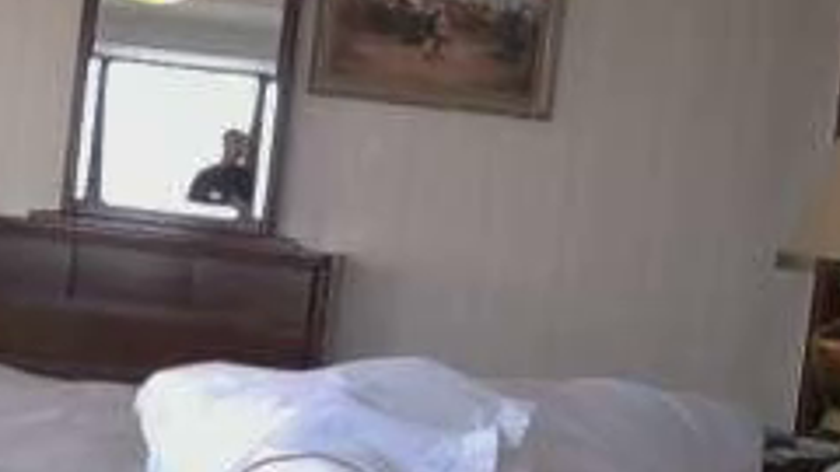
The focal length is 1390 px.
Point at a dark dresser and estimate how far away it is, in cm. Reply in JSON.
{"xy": [50, 291], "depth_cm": 401.8}
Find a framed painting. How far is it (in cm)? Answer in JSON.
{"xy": [439, 12], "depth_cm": 443.2}
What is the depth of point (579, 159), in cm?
447.0
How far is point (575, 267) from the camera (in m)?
4.487
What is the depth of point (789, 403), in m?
4.504
